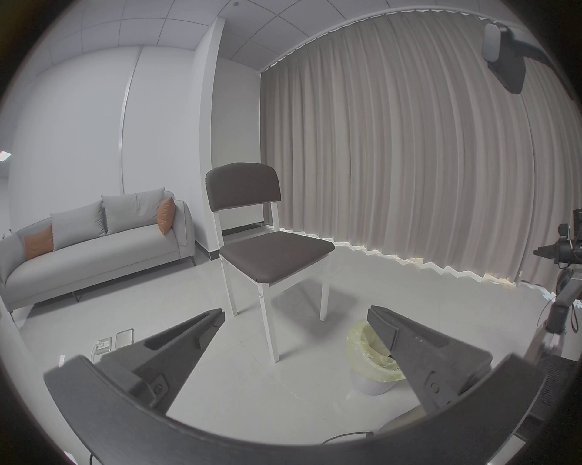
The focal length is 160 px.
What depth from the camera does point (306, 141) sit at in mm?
1817

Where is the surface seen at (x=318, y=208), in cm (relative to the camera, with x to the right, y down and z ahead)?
(34.2, -30.8, 195.3)

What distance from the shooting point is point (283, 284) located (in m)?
0.486

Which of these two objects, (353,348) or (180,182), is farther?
(180,182)

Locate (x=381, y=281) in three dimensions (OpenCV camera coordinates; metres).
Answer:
(0.687, 0.366, 1.070)

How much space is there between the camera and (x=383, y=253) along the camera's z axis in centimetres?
146.5

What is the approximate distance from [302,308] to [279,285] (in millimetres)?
497

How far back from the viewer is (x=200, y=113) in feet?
3.646

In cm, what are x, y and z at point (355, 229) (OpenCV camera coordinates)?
(70.7, -4.5, 164.5)

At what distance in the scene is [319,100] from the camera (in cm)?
154.1

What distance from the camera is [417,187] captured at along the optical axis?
3.727 ft

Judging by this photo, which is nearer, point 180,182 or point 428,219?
point 428,219

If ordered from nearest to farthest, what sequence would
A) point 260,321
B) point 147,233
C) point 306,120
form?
point 260,321, point 147,233, point 306,120

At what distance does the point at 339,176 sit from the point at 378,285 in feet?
3.940

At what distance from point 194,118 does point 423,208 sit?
7.664 feet

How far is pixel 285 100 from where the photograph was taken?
1884 millimetres

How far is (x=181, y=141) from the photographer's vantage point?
140.2cm

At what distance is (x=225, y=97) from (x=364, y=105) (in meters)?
1.951

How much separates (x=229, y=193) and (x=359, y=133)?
59.02 inches

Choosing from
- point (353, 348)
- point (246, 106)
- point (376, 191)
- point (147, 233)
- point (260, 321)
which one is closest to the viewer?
point (353, 348)

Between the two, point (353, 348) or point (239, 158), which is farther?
point (239, 158)

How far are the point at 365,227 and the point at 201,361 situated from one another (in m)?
1.726

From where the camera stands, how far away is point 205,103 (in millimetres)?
1108
